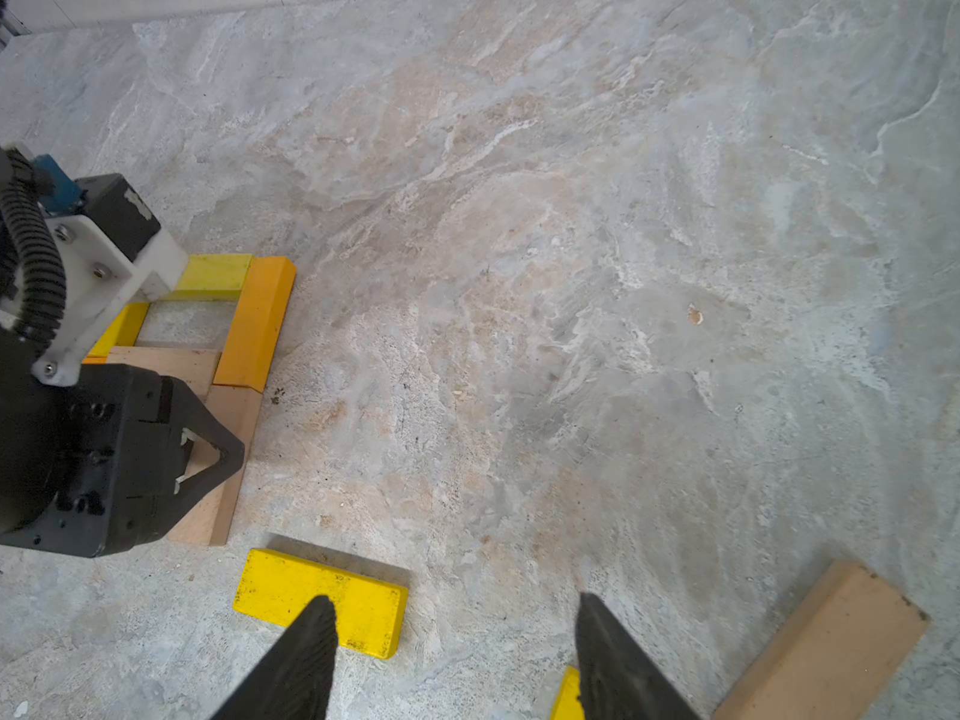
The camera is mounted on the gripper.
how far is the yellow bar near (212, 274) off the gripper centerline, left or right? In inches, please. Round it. Left 7 inches.
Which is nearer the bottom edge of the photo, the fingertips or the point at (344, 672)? The point at (344, 672).
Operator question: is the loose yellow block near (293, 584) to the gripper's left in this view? Yep.
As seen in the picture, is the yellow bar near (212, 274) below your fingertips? Nope.
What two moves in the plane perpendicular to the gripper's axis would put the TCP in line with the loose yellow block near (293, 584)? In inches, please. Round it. Left 3 inches and down 4 inches.
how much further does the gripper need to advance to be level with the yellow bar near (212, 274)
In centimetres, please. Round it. Approximately 24 centimetres.
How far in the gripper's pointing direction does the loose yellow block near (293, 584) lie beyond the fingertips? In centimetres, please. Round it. Approximately 9 centimetres.
